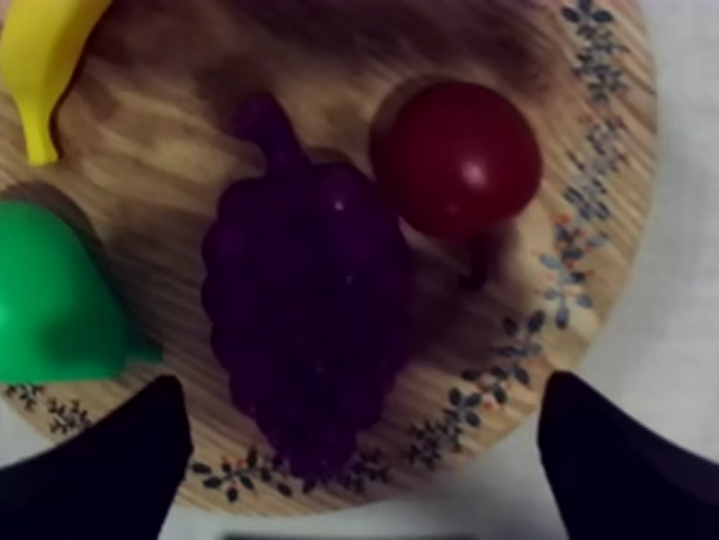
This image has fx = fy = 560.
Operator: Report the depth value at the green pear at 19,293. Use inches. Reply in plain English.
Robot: From where the picture was taken, the green pear at 19,293 is about 5.9 inches away.
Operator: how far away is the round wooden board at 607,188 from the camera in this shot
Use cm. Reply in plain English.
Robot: The round wooden board at 607,188 appears at a camera distance of 17.7 centimeters.
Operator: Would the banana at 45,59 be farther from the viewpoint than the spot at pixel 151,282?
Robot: No
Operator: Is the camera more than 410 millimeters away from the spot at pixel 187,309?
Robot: No
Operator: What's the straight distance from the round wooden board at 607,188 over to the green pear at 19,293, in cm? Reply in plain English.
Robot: The segment joining the round wooden board at 607,188 and the green pear at 19,293 has a length of 19.6 centimeters.
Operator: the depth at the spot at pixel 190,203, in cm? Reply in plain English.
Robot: The z-distance from the camera to the spot at pixel 190,203 is 19.1 centimeters.
